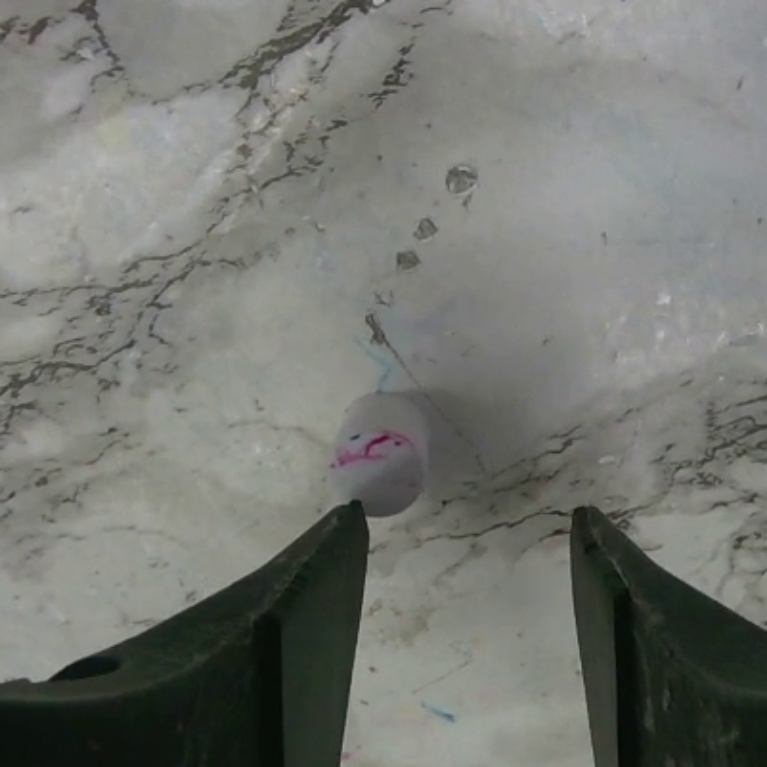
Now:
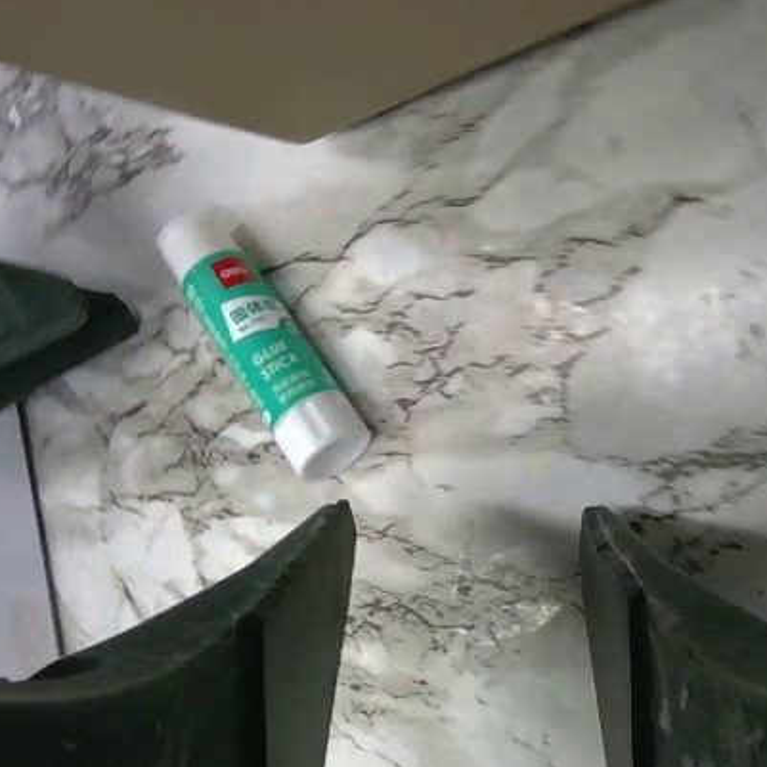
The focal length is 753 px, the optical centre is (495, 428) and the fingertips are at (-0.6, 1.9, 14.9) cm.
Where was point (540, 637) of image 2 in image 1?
[205, 312]
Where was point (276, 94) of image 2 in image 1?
out of view
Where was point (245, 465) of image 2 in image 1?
out of view
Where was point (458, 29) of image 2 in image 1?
out of view
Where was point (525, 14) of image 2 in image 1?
out of view
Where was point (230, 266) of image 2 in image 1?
out of view
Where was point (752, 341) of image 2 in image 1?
out of view
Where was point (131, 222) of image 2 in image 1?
out of view
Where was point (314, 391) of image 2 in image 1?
out of view
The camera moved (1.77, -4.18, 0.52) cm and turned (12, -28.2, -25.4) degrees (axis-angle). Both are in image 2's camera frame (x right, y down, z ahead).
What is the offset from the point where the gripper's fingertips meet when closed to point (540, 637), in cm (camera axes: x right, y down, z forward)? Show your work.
Same point in image 1: (205, 312)
Lens distortion: small
With the camera's turn undone = (205, 312) rotated by (-12, 28.2, 25.4) degrees = (619, 444)
Shift in y = 444 - 637 = -193 px
Pixels from centre = 444 - 428 = 16 px
Depth = (focal length × move down - pixels from centre × move ahead) / shift = (753 × (-4.18) - 16 × 0.52) / (-193) = (-3147.54 - 8.32) / (-193) = -3155.86 / (-193) = 16.4 cm
Right of the camera = (x - centre x) × depth / focal length = (540 - 495) × 16.4 / 753 = 1.0 cm
Down from the camera = (y - centre y) × depth / focal length = (637 - 428) × 16.4 / 753 = 4.6 cm
From the fingertips = (right, down, depth) - fingertips = (1.0, 4.6, 16.4) - (-0.6, 1.9, 14.9) = (1.6, 2.7, 1.5) cm
Would closing now pinch that exact spot? no
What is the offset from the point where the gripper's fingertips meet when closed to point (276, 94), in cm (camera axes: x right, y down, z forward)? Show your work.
Same point in image 1: out of view, so can't triangulate
Depth ≈ 14.5 cm
Right of the camera = (x - centre x) × depth / focal length = (276 - 495) × 14.5 / 753 = -4.2 cm
Down from the camera = (y - centre y) × depth / focal length = (94 - 428) × 14.5 / 753 = -6.4 cm
From the fingertips = (right, down, depth) - fingertips = (-4.2, -6.4, 14.5) - (-0.6, 1.9, 14.9) = (-3.6, -8.3, -0.4) cm
Would closing now pinch that exact spot? no
